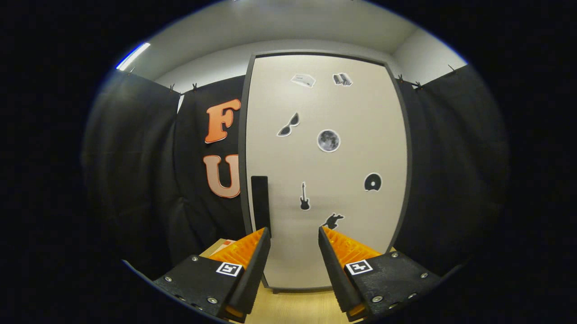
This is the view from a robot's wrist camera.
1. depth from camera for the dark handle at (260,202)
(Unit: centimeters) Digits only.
27.3
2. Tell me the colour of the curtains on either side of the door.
The curtains are black.
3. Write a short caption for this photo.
Gripper facing a sticker-covered pale door
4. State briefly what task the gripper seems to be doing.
Approaching a door, perhaps to open it
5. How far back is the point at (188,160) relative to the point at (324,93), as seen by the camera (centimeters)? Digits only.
60.2
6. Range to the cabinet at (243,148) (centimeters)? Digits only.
28.0
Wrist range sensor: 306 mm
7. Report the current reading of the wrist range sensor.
306 mm
